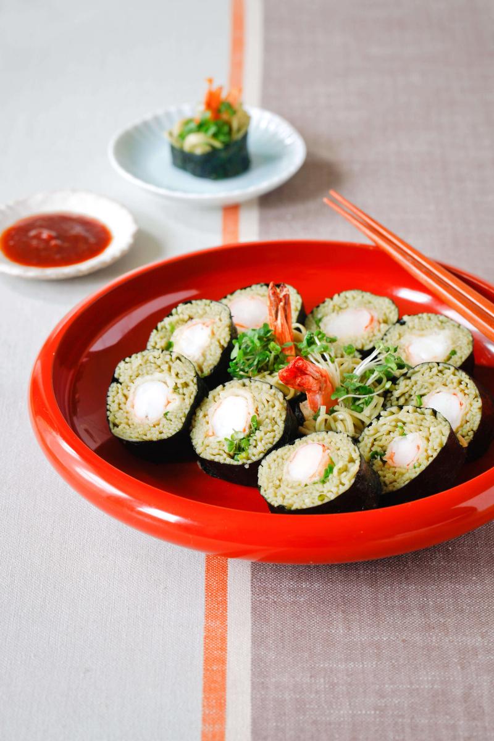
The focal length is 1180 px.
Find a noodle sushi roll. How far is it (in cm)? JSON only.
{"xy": [318, 477], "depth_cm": 53.7}
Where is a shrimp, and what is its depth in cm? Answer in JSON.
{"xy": [281, 316], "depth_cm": 60.4}
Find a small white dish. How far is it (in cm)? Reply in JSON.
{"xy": [184, 186], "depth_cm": 84.1}
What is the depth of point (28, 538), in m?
0.586
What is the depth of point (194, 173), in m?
0.848
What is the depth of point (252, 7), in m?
1.098
